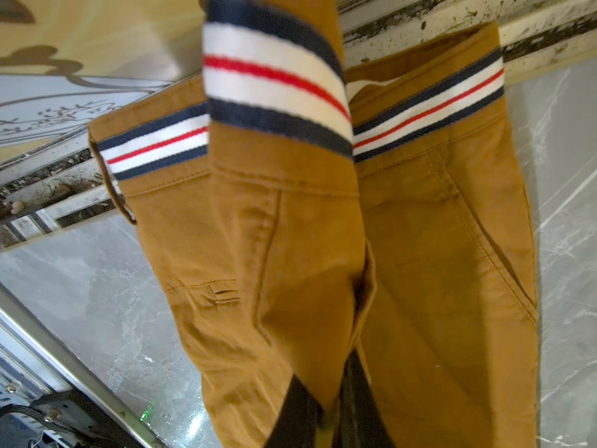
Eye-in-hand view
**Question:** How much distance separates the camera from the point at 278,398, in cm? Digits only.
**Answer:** 19.2

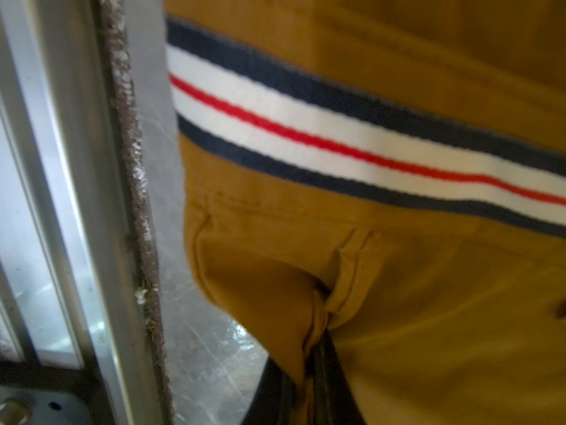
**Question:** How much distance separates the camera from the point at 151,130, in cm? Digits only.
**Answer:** 7.9

